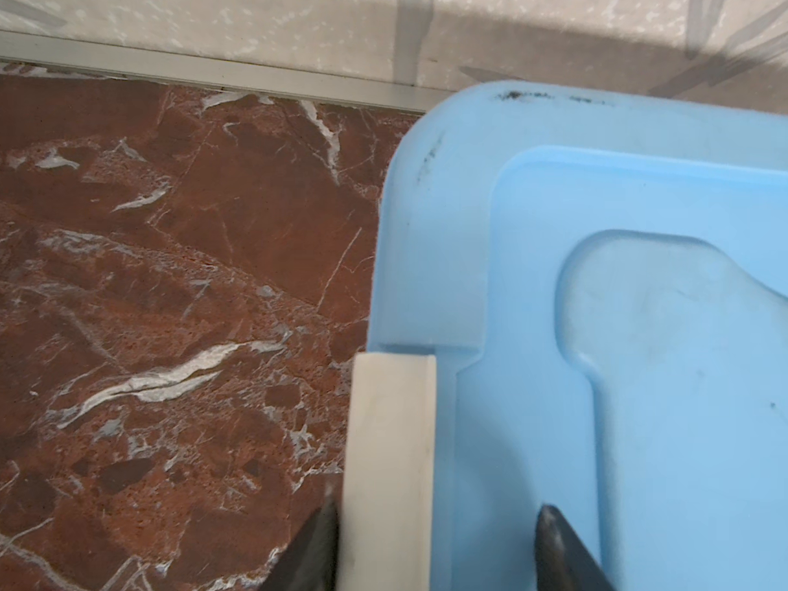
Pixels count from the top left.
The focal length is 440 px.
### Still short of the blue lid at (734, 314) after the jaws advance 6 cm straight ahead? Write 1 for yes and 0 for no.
0

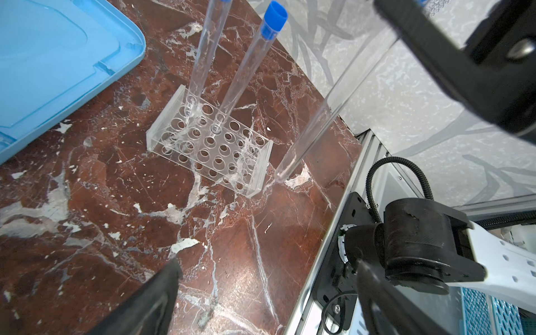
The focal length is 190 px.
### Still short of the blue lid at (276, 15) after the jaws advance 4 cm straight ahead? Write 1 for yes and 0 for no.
1

